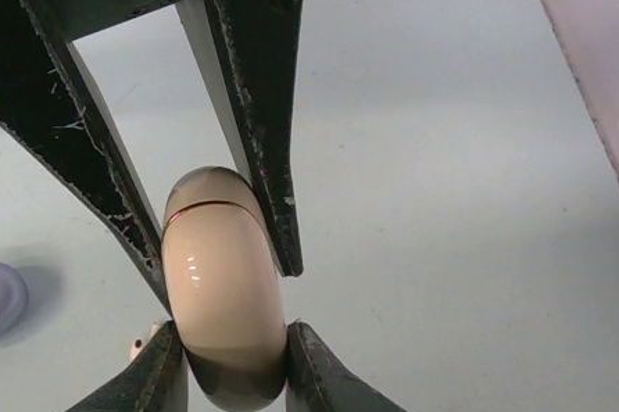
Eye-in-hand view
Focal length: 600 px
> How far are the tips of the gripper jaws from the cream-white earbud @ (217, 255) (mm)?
39 millimeters
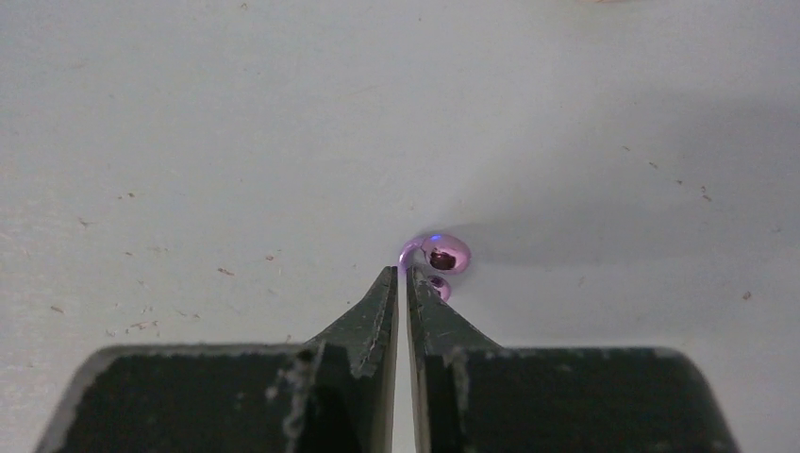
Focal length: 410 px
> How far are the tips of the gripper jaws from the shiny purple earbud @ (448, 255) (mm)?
24 millimeters
